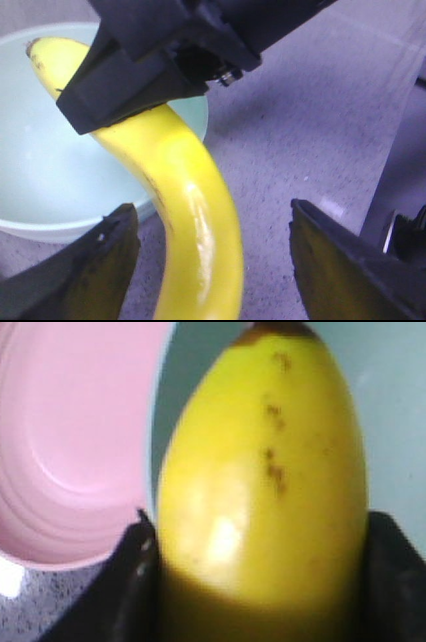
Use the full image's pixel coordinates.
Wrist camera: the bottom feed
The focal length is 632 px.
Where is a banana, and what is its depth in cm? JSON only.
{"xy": [262, 484], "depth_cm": 9.0}
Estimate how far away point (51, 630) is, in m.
0.077
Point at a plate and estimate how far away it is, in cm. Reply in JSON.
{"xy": [62, 381], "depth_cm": 37.2}
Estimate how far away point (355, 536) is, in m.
0.095
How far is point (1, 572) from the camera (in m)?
0.355
